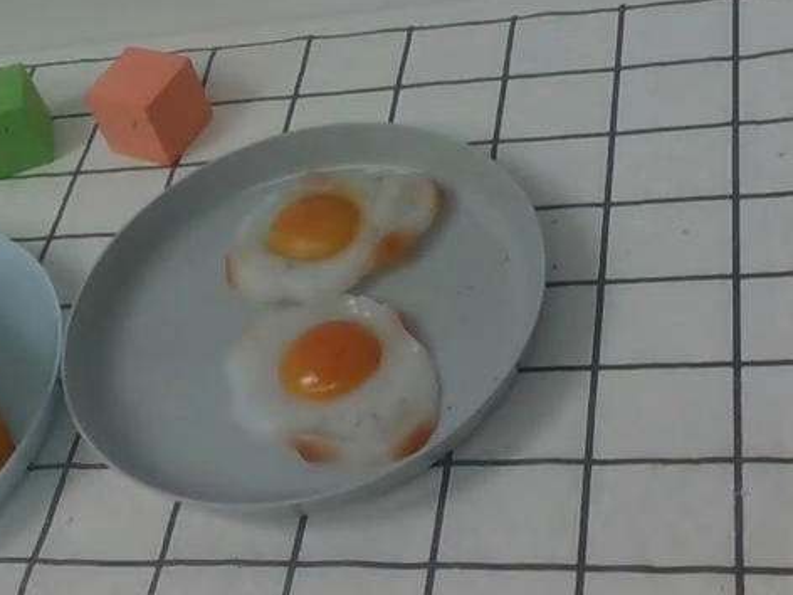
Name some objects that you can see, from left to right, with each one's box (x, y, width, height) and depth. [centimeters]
1. gray plate: [64, 124, 482, 387]; 59.8 cm
2. red cube: [86, 47, 126, 118]; 64.9 cm
3. fried egg: [225, 296, 215, 168]; 54.5 cm
4. fried egg: [225, 168, 219, 136]; 59.6 cm

